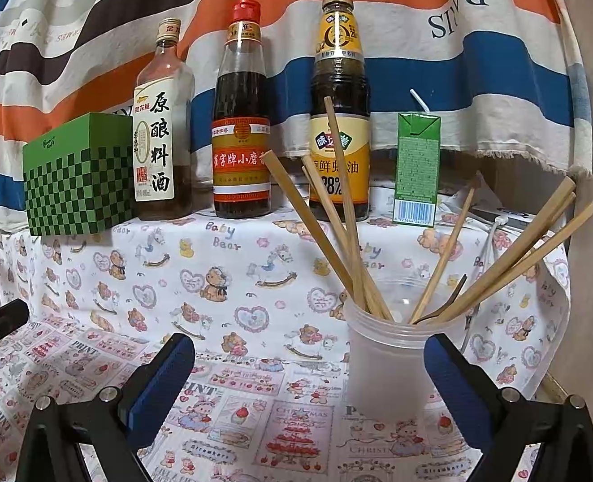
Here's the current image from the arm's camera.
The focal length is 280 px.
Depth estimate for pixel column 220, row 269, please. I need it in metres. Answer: 0.261m, roughly.
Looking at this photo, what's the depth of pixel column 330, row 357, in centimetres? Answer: Looks like 27.3cm.
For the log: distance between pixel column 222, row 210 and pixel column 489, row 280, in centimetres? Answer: It's about 24.8cm.
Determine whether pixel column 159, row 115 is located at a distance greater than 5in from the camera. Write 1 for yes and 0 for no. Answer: 1
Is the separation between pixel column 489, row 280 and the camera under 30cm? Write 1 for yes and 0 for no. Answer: 1
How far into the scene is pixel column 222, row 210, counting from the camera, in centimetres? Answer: The camera is 27.8cm from pixel column 222, row 210.
